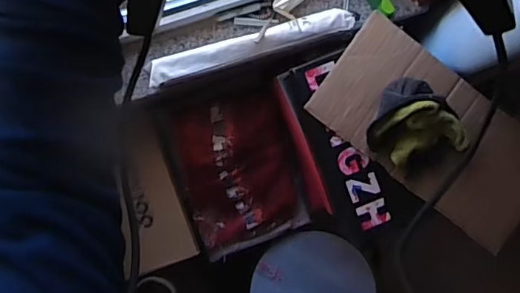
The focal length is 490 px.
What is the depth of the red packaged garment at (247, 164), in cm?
98.7
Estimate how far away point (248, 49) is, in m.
0.794
